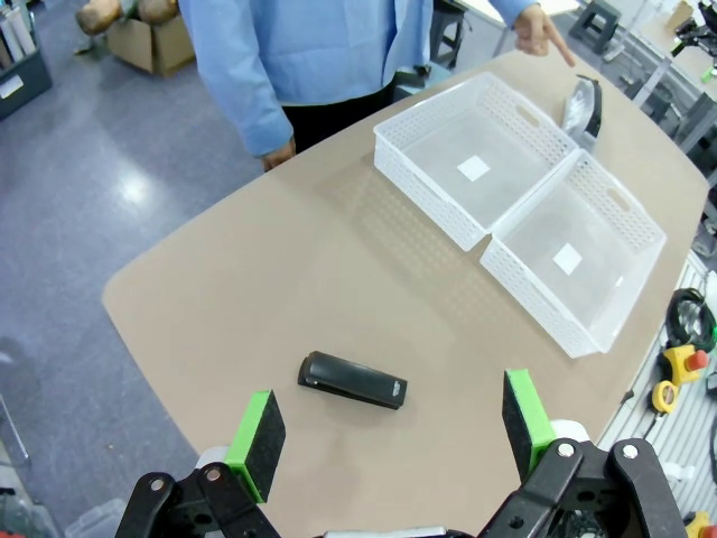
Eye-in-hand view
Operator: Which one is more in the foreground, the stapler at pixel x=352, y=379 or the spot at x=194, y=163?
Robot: the stapler at pixel x=352, y=379
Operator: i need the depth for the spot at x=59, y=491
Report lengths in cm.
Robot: 99.6 cm
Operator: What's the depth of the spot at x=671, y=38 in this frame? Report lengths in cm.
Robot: 164.2 cm
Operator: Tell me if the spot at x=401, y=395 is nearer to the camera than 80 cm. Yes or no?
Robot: yes
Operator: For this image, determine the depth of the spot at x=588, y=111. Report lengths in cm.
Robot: 63.8 cm
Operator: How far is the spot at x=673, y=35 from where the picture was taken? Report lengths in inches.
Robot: 65.8 in
